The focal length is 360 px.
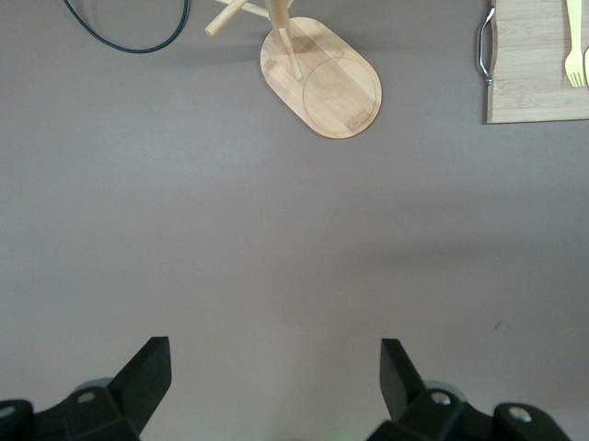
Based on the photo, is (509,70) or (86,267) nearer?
(509,70)

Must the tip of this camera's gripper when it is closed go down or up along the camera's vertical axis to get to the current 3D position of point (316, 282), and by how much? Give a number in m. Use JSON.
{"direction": "down", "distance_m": 0.043}

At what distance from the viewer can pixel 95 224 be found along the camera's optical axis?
64.2cm

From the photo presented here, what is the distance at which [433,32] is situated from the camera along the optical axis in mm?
571

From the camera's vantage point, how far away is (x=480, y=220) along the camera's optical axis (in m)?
0.62

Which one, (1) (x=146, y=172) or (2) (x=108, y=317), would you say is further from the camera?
(2) (x=108, y=317)

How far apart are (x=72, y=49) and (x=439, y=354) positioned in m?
0.84

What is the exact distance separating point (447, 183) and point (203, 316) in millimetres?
498

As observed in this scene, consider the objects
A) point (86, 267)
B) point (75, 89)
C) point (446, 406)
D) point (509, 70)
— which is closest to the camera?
point (446, 406)

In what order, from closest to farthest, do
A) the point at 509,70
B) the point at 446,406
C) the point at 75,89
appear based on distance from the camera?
1. the point at 446,406
2. the point at 509,70
3. the point at 75,89

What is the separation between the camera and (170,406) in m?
0.70

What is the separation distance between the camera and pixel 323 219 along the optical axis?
2.056ft

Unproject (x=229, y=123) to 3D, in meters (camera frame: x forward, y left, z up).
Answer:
(0.606, 0.115, 0.172)

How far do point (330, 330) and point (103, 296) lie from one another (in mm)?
429

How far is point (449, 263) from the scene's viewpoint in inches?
24.87

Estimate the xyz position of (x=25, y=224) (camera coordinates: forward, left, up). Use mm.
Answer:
(646, 497, 0)

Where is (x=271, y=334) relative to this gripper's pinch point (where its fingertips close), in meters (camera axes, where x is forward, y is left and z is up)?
(0.501, 0.039, -0.144)

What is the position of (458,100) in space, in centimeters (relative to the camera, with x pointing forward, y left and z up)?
(58.7, -26.7, 20.6)

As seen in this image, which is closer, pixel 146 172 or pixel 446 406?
pixel 446 406

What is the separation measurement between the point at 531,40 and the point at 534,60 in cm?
3.0

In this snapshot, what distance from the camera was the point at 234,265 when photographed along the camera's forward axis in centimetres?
64.6

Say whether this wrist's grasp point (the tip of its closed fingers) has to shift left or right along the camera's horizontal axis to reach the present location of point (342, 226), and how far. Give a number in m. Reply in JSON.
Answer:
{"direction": "right", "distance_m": 0.090}

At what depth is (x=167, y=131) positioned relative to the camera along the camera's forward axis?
2.006 ft

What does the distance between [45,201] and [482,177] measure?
77.2 cm

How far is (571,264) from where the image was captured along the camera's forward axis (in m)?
0.62

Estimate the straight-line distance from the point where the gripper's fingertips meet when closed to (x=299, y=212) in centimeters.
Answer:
47.0

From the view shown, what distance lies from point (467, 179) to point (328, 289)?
0.31 metres
